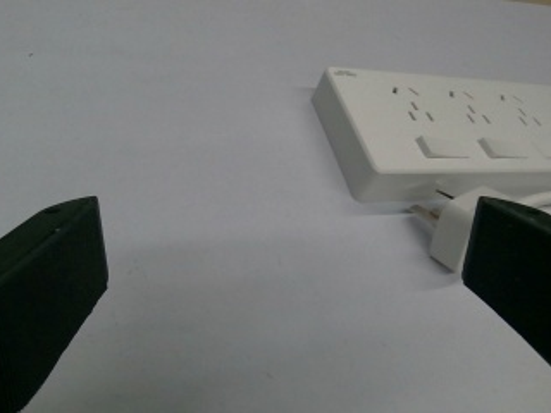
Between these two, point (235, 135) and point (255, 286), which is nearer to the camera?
point (255, 286)

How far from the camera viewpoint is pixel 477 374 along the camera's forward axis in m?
0.164

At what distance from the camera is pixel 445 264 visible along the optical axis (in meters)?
0.186

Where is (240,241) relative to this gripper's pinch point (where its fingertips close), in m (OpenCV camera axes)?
(-0.022, 0.014, 0.061)

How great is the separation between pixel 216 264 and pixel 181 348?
0.126 feet

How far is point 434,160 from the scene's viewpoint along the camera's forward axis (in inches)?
8.04

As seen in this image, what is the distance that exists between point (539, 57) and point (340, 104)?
11.67 inches

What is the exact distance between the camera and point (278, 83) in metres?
0.254

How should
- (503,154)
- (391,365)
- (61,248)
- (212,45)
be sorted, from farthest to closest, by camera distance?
(212,45)
(503,154)
(391,365)
(61,248)

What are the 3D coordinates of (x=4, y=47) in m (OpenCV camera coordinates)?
(-0.158, -0.093, 0.210)

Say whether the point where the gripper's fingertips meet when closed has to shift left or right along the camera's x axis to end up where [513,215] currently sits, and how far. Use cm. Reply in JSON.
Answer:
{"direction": "right", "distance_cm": 4.6}

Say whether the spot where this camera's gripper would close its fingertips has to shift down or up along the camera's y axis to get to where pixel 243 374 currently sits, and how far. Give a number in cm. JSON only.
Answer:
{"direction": "down", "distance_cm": 6.1}

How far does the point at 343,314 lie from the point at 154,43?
0.209m

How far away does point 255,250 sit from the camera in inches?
6.78

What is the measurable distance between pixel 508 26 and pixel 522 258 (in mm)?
447

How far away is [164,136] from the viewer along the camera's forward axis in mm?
199

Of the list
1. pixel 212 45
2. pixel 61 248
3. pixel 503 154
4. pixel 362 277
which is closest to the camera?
pixel 61 248

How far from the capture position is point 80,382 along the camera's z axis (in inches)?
4.87

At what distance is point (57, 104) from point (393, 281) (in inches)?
7.71

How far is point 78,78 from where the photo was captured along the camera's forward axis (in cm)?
20.9

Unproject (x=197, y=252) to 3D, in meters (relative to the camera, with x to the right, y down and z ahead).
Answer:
(-0.035, 0.020, 0.164)

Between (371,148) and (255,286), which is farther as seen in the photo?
(371,148)

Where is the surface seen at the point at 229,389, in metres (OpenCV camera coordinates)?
(-0.017, 0.067, 0.135)

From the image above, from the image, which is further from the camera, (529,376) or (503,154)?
(503,154)

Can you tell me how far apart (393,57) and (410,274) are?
205 mm

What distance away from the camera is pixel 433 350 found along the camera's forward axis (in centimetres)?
16.5

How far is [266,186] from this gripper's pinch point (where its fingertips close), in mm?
86
